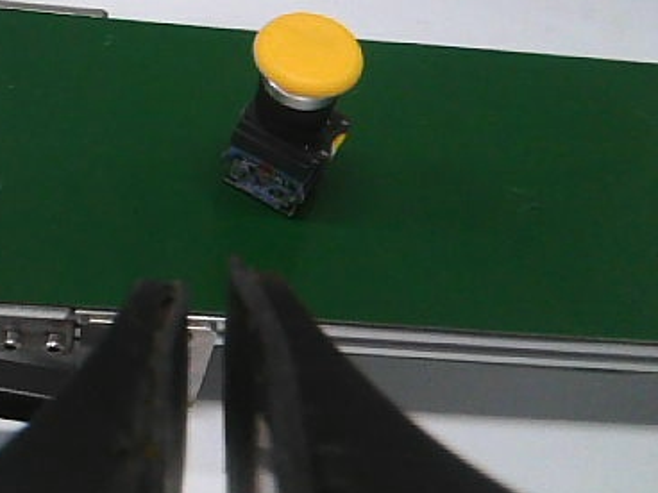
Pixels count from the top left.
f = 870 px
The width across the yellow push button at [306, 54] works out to 37 mm.
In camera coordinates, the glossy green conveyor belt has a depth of 367 mm.
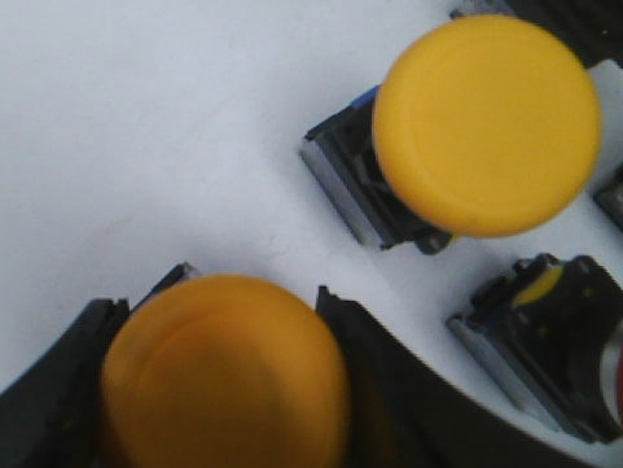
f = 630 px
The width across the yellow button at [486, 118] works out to 38 mm.
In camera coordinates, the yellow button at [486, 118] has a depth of 108 mm.
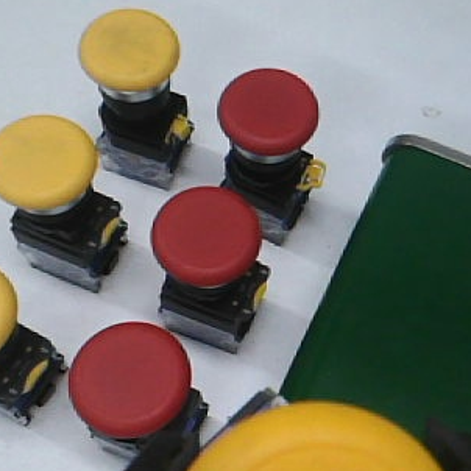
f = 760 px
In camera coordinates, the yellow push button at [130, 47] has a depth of 292 mm.
